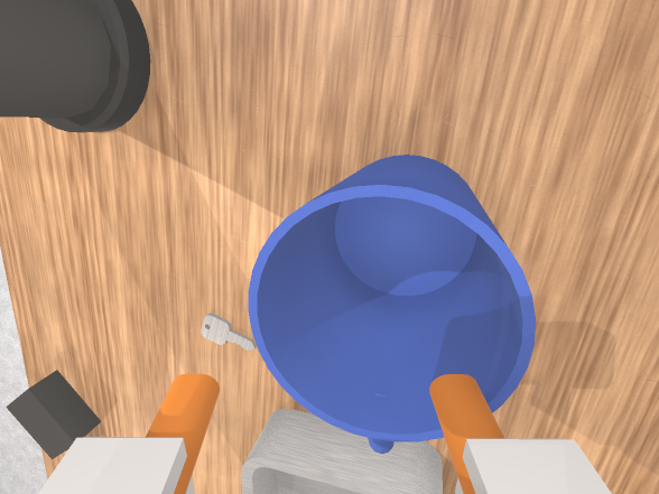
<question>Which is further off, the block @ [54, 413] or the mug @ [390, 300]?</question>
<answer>the block</answer>
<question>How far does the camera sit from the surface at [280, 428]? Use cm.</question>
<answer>25 cm</answer>
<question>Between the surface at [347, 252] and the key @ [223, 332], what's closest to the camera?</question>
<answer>the surface at [347, 252]</answer>
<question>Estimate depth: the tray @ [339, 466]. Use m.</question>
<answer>0.22 m</answer>
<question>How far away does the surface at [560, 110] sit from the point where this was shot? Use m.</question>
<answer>0.17 m</answer>
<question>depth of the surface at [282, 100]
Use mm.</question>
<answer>203 mm</answer>
